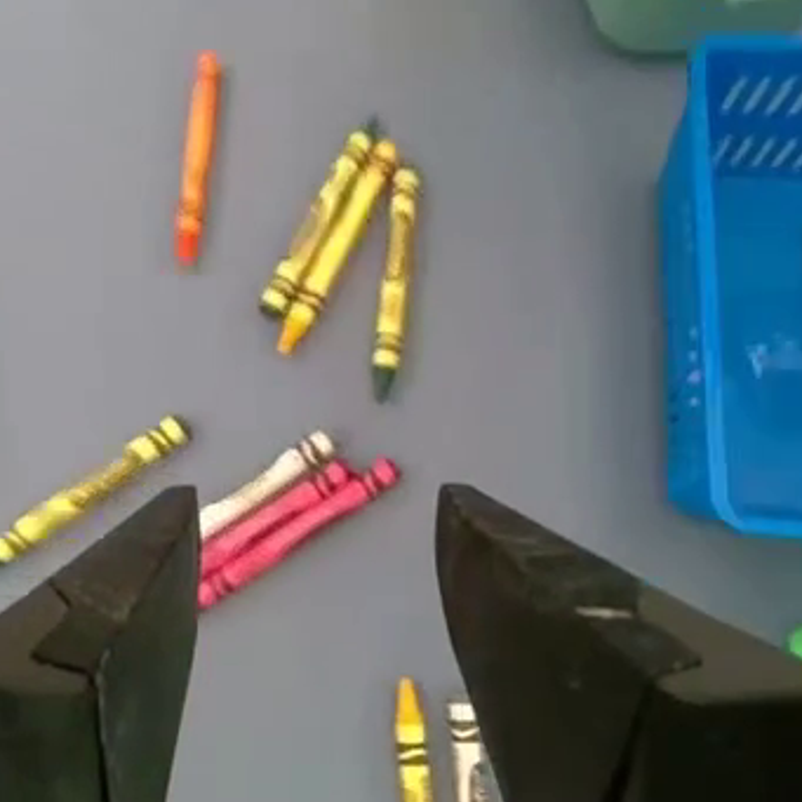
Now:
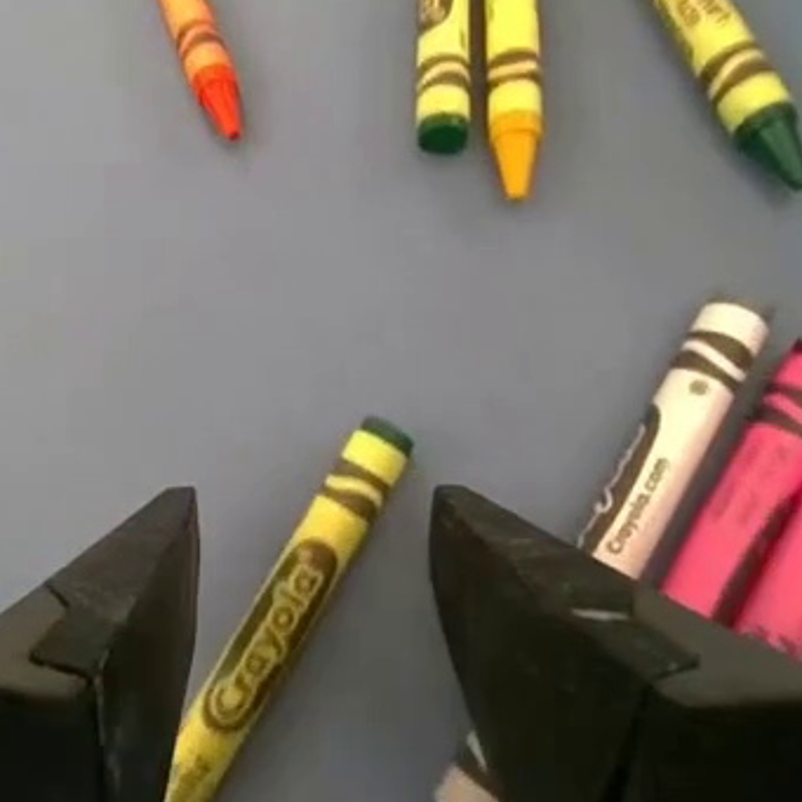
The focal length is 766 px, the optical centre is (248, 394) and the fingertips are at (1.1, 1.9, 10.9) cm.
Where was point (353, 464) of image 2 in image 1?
[162, 429]
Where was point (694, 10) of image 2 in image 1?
[386, 309]
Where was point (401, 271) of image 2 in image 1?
[224, 360]
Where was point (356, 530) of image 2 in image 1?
[152, 454]
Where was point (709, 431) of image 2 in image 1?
[290, 476]
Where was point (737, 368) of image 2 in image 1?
[313, 458]
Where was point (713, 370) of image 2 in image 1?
[304, 455]
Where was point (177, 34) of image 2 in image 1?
[182, 203]
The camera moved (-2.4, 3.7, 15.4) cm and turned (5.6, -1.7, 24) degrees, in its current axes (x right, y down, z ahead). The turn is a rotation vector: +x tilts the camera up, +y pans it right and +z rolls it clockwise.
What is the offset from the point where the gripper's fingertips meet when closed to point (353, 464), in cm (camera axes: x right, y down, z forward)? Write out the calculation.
Same point in image 1: (162, 429)
Lens distortion: small
With the camera's turn undone = (162, 429) rotated by (-5.6, 1.7, -24) degrees = (221, 530)
Parallax in x = 221 - 353 = -132 px
Pixels from centre = 221 - 248 = -27 px
Depth = (focal length × move right - pixels from centre × move ahead) / parallax = (766 × (-2.4) - (-27) × 15.4) / (-132) = (-1838.4 - (-415.8)) / (-132) = -1422.6 / (-132) = 10.8 cm
Right of the camera = (x - centre x) × depth / focal length = (353 - 248) × 10.8 / 766 = 1.5 cm
Down from the camera = (y - centre y) × depth / focal length = (464 - 394) × 10.8 / 766 = 1.0 cm
Offset = (right, down, depth) - fingertips = (1.5, 1.0, 10.8) - (1.1, 1.9, 10.9) = (0.4, -0.9, -0.1) cm
Would closing now pinch that exact spot? yes
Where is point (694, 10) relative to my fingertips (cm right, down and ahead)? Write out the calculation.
Same point in image 1: (386, 309)
Lens distortion: small
With the camera's turn undone = (386, 309) rotated by (-5.6, 1.7, -24) degrees = (377, 329)
Parallax in y = 329 - 10 = 319 px
Pixels from centre = 329 - 394 = -65 px
Depth = (focal length × move down - pixels from centre × move ahead) / parallax = (766 × 3.7 - (-65) × 15.4) / 319 = (2834.2 - (-1001)) / 319 = 3835.2 / 319 = 12.0 cm
Right of the camera = (x - centre x) × depth / focal length = (694 - 248) × 12.0 / 766 = 7.0 cm
Down from the camera = (y - centre y) × depth / focal length = (10 - 394) × 12.0 / 766 = -6.0 cm
Offset = (right, down, depth) - fingertips = (7.0, -6.0, 12.0) - (1.1, 1.9, 10.9) = (5.9, -7.9, 1.1) cm
Would closing now pinch that exact spot? no
